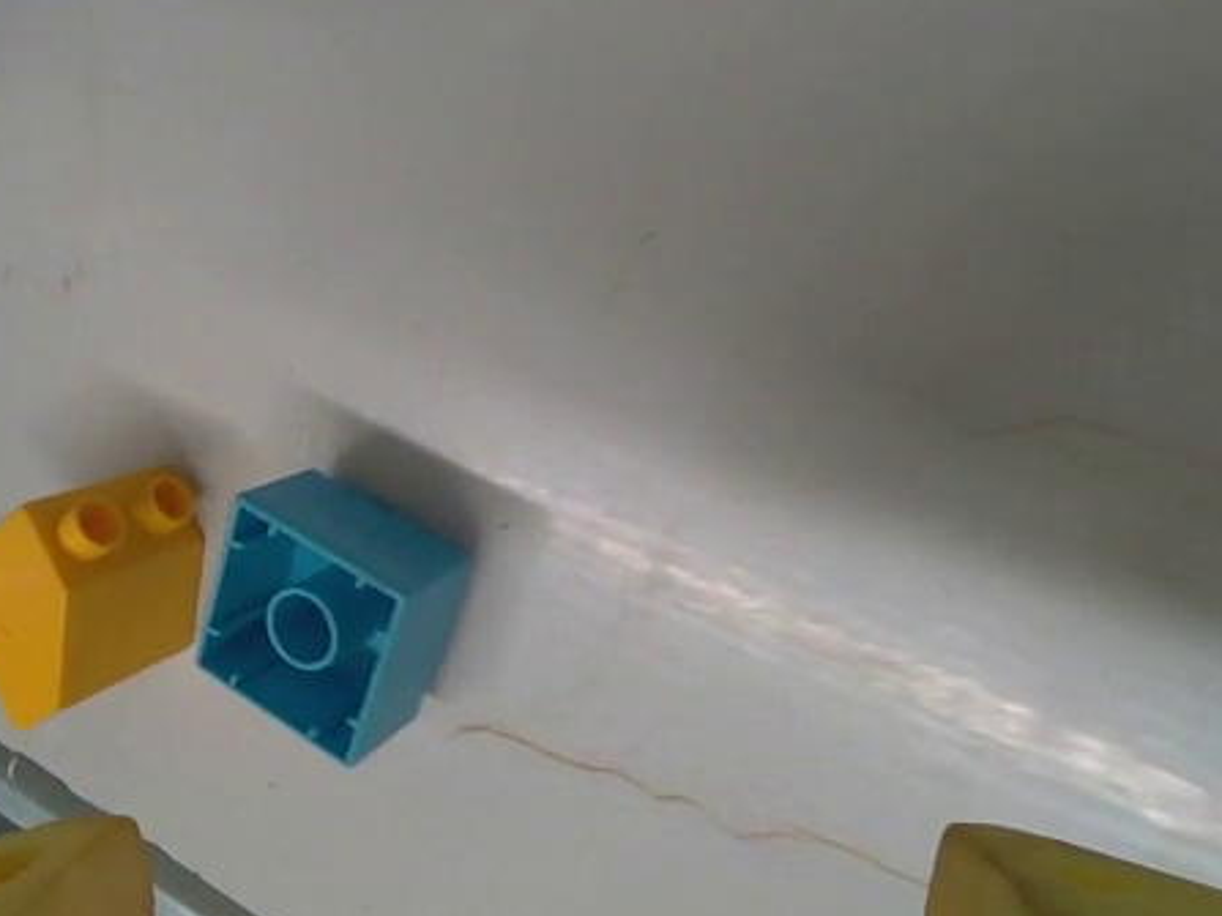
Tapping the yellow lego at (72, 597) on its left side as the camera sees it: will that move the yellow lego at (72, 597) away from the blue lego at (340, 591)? no
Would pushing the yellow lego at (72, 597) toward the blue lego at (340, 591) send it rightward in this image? yes
